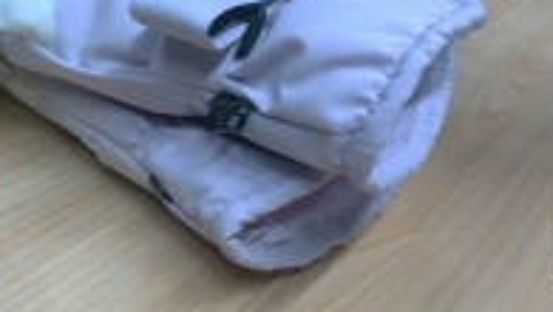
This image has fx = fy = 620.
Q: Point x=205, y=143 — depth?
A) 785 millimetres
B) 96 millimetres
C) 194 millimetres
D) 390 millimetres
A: C) 194 millimetres
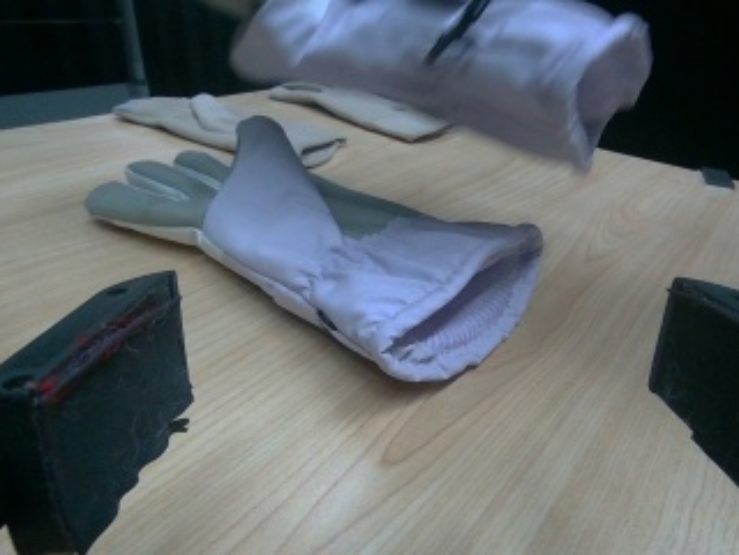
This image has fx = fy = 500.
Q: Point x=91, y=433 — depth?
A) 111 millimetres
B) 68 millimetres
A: B) 68 millimetres
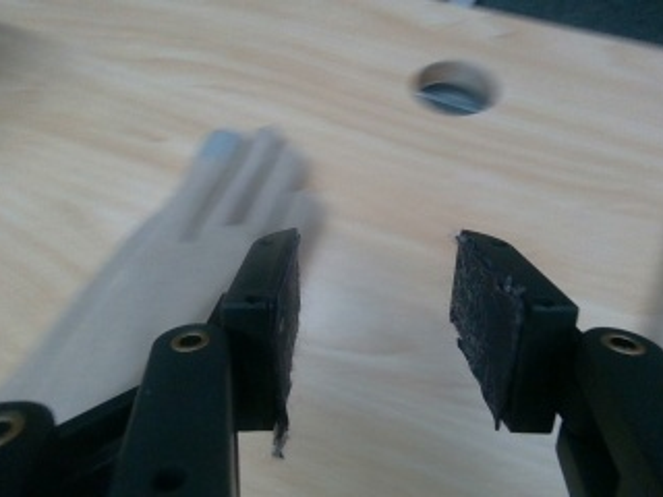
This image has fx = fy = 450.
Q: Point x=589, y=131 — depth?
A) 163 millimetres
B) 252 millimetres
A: B) 252 millimetres
